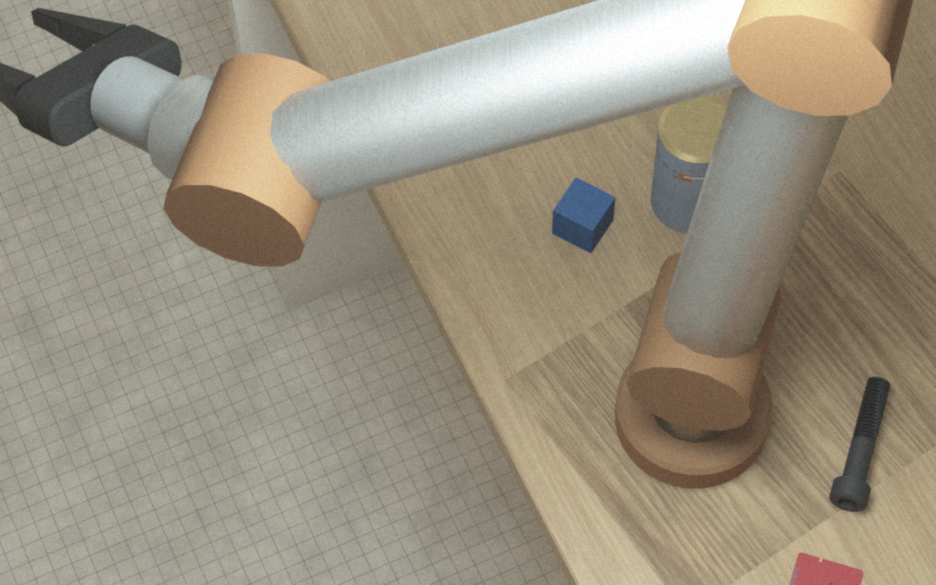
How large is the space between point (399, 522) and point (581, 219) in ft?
2.861

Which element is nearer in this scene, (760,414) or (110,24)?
(110,24)

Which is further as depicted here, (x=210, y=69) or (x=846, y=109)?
(x=210, y=69)

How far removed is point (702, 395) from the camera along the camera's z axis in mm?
1715

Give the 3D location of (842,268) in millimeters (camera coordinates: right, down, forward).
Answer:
(321, -20, 1942)

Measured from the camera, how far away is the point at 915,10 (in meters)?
2.070

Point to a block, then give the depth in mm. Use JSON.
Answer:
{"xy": [583, 215], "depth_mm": 1926}

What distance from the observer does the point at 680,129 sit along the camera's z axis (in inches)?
73.54

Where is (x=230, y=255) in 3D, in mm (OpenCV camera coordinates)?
(-159, -25, 1515)

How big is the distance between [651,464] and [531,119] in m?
0.511

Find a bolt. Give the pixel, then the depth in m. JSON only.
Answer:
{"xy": [861, 449], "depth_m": 1.833}

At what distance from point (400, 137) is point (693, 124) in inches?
19.87

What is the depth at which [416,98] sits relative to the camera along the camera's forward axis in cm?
141.3

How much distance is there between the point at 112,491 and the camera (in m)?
2.734

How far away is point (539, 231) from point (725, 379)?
32.7 centimetres

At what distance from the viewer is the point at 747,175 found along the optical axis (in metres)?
1.467

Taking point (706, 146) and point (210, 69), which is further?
point (210, 69)

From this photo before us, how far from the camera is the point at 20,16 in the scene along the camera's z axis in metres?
3.072

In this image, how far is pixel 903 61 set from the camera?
6.705ft
